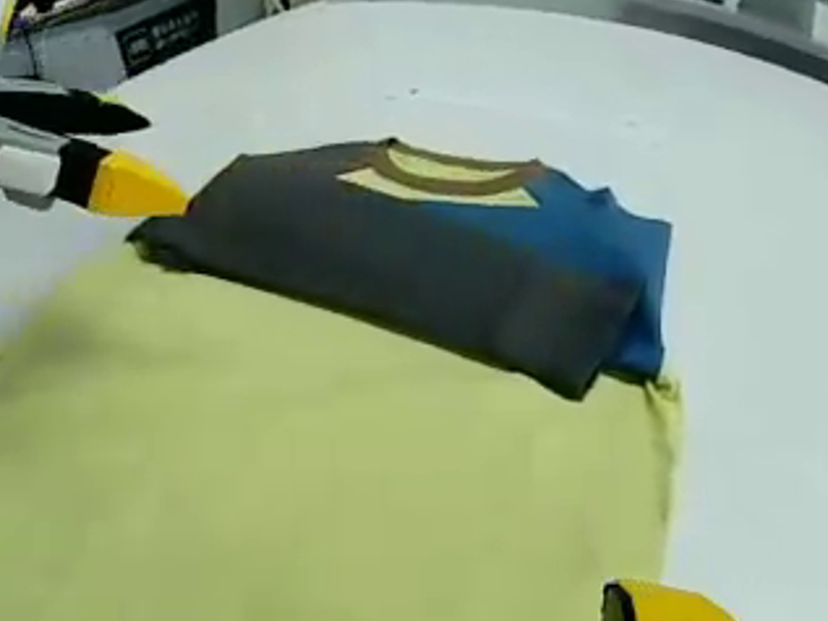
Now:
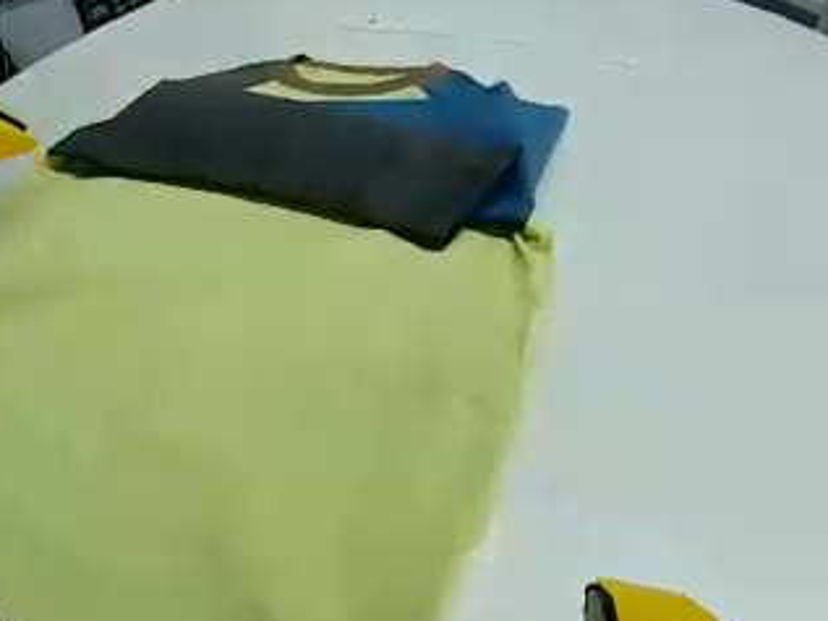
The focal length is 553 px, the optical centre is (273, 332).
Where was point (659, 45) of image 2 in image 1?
[693, 122]
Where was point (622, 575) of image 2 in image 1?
out of view
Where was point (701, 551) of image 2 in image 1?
out of view
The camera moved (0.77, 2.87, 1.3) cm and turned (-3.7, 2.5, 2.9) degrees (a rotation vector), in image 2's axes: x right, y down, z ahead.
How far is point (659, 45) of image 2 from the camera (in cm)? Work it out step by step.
In image 1: (693, 122)
Lens distortion: too large to triangulate
Estimated depth ≈ 40.5 cm
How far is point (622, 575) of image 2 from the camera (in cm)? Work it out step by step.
In image 1: out of view, so can't triangulate
Estimated depth ≈ 12.9 cm
